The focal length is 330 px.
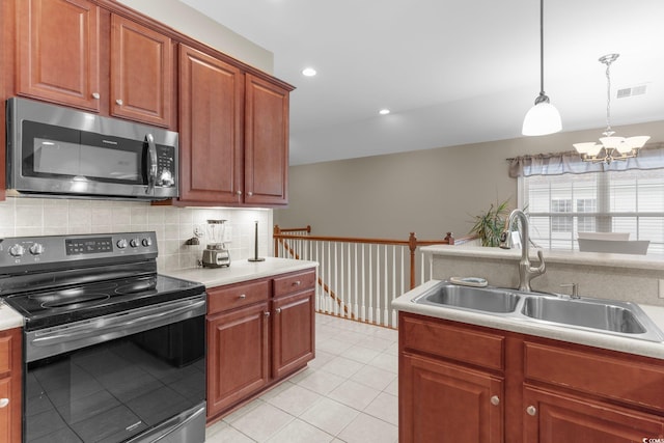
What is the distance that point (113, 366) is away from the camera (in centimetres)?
154

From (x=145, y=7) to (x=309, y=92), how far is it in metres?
2.14

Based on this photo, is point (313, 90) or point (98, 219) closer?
point (98, 219)

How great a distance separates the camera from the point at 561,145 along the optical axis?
4859mm

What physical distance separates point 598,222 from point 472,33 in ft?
12.0

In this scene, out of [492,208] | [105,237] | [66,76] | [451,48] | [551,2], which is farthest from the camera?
[492,208]

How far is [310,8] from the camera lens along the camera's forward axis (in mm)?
2514

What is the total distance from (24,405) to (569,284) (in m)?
2.51

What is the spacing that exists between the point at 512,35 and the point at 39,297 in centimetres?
377

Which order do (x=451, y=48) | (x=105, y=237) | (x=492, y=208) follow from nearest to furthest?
(x=105, y=237) → (x=451, y=48) → (x=492, y=208)

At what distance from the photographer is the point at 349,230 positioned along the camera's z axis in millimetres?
6789

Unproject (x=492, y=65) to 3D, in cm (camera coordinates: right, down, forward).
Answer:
(166, -161, 341)

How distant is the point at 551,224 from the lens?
507cm

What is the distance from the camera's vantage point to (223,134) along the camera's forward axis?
2.38 meters

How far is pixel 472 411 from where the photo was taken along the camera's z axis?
1.42m

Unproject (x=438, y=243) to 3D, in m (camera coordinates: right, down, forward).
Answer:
(1.20, 0.25, 3.71)

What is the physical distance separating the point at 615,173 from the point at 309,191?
5.26 metres

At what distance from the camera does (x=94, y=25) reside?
1.75 m

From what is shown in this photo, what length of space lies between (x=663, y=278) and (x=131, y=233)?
9.44 ft

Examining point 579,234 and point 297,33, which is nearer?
point 297,33

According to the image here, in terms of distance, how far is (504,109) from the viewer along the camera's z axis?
4402 mm

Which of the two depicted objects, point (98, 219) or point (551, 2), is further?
point (551, 2)

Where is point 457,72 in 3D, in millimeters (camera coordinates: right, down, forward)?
(1347, -1609, 3549)
